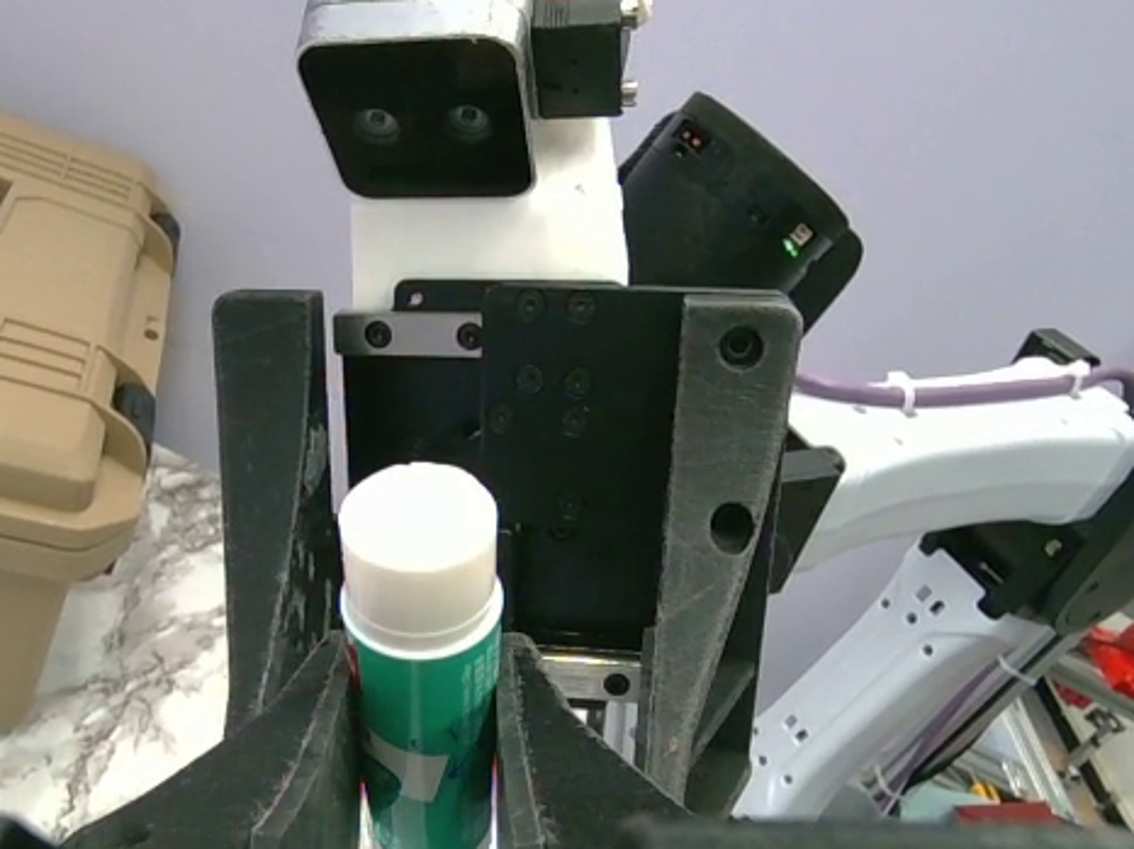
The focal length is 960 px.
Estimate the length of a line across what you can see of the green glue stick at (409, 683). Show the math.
Physical span ≈ 1.7 cm
Edge pixels: (355, 685), (494, 681)
Apparent span = √((494 − 355)² + (685 − 681)²) = 139 px
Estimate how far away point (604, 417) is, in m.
0.19
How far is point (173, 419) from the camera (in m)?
0.89
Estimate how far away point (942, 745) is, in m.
0.85
